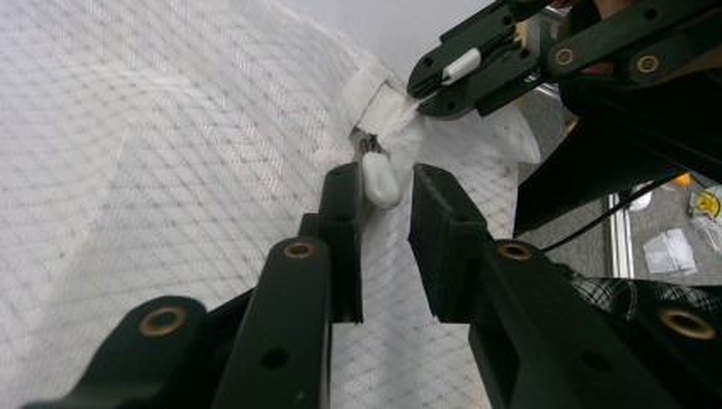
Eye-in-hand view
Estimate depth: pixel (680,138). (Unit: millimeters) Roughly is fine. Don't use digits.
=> two hundred eight millimetres
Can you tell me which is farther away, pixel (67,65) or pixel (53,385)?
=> pixel (67,65)
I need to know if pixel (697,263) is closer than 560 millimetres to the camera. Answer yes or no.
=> no
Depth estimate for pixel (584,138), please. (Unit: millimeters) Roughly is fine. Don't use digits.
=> two hundred ninety millimetres
